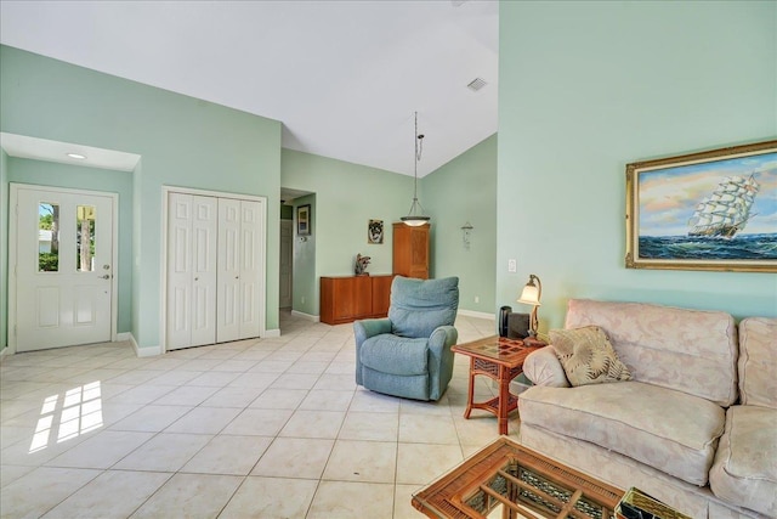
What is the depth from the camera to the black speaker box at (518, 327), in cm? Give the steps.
Opposite edges: (518, 312), (518, 339)
Actual size parallel to the image plane: about 22.4 cm
Size in pixels = 339 - 312 = 27 px
Focal length: about 330 px
Depth = focal length * actual size / size in pixels = 330 * 22.4 / 27 = 273.8 cm
